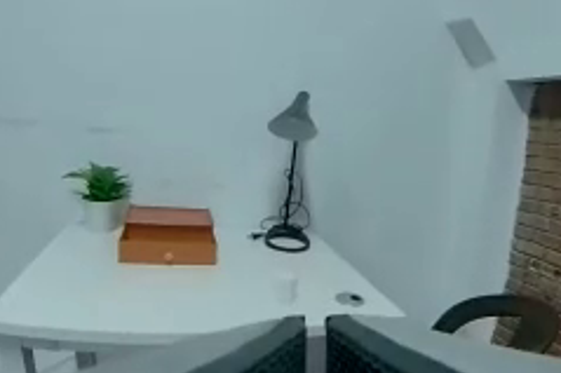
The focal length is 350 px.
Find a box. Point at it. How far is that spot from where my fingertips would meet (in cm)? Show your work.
Where the fingertips would meet: pixel (332, 307), depth ≈ 11.0 cm
Box: pixel (156, 233), depth ≈ 92.1 cm
Forward = object depth - fingertip depth = 92.1 - 11.0 = 81.1 cm
Right of the fingertips ≈ -42.9 cm
Down from the fingertips ≈ 19.3 cm
Total distance = √(forward² + right² + down²) = √(81.1² + (-42.9)² + 19.3²) = 93.8 cm
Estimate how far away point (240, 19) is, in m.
1.147
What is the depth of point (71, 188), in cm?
99.9
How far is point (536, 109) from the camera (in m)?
1.394
